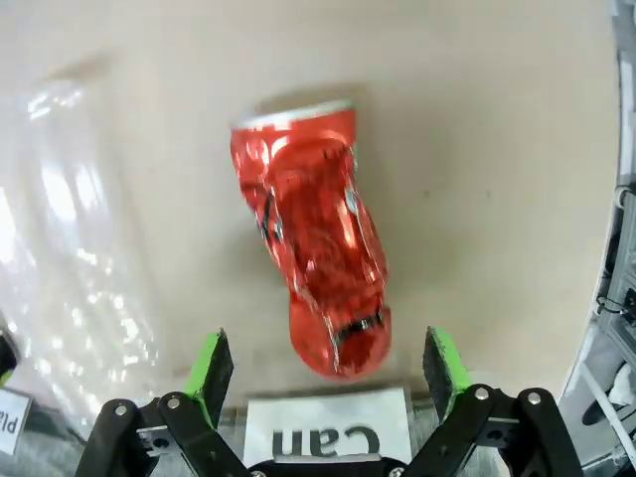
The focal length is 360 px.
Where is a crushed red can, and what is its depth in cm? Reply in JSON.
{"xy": [292, 156], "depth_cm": 12.2}
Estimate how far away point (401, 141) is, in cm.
16.4
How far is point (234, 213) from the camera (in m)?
0.182
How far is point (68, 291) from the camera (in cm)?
20.9
